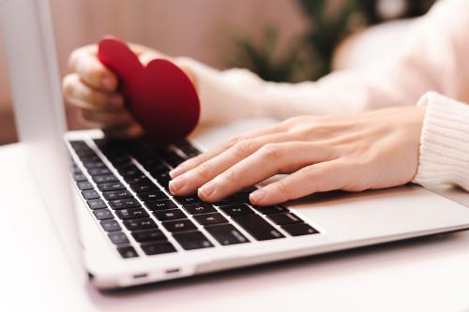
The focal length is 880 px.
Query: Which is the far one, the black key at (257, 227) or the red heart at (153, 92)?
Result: the red heart
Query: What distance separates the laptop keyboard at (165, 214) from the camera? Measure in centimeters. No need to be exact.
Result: about 51 centimeters
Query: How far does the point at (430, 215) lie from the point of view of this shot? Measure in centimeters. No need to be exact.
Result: about 51 centimeters
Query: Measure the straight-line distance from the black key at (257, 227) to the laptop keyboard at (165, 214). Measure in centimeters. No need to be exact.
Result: about 6 centimeters
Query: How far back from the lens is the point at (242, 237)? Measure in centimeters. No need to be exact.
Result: about 48 centimeters
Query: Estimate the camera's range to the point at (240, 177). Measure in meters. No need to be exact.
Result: about 0.53 meters
